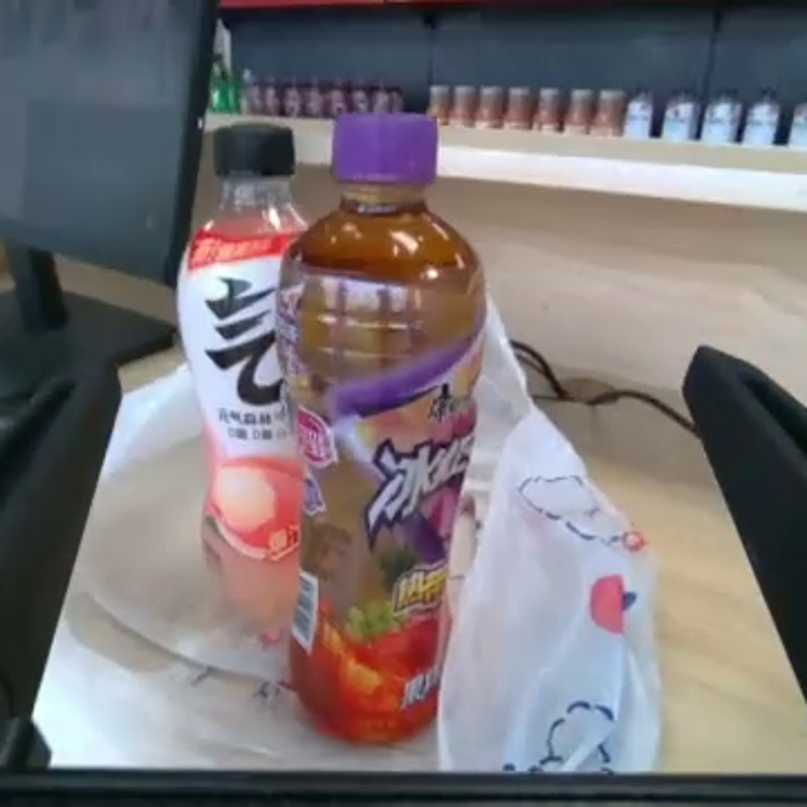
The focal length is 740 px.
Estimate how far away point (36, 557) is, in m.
0.092
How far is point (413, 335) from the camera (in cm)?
20.4
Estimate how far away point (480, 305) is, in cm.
21.7
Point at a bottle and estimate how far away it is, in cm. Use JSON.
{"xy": [384, 283], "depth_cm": 20.2}
